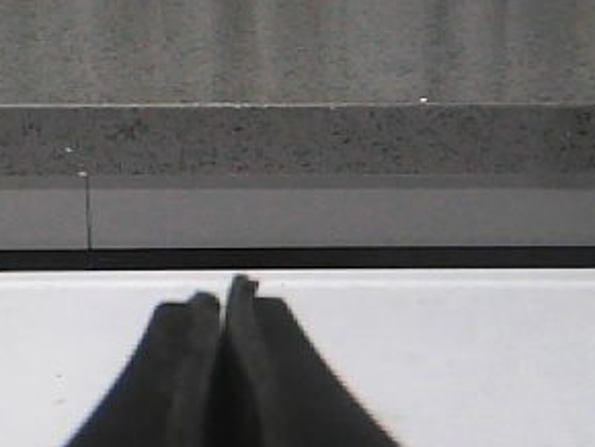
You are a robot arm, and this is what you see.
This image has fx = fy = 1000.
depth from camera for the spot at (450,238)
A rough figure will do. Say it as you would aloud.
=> fifty-seven centimetres
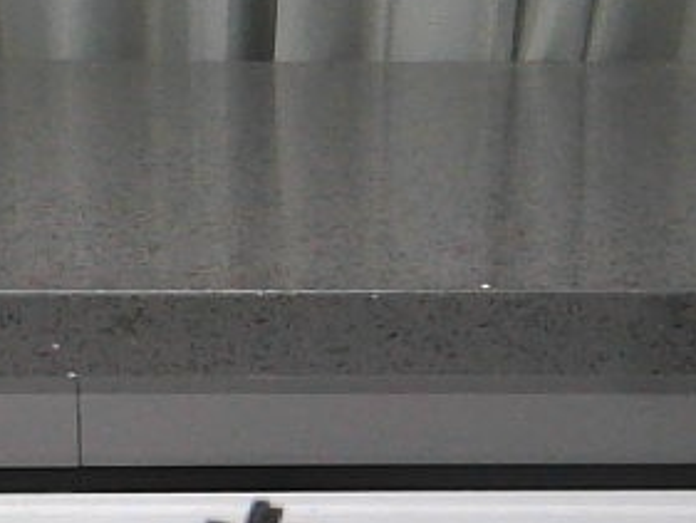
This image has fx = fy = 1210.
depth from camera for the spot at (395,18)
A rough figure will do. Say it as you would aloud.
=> one hundred fourteen centimetres
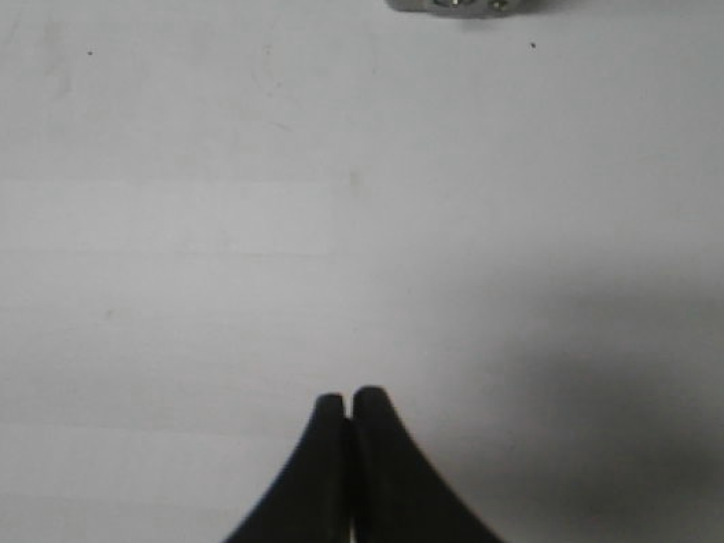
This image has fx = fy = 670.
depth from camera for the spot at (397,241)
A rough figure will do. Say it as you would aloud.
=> twenty-eight centimetres
